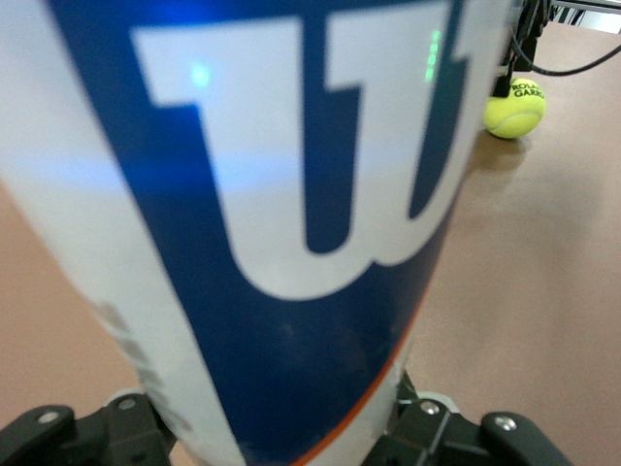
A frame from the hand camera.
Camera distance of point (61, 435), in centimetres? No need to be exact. It's roughly 10 cm from the lens.
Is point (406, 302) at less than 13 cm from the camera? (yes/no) Yes
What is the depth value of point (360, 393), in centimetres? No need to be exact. 9 cm, roughly.
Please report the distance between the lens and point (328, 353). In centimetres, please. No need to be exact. It's roughly 7 cm from the lens.
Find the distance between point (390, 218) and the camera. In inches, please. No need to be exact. Somewhere near 2 in.
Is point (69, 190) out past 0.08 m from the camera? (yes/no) No
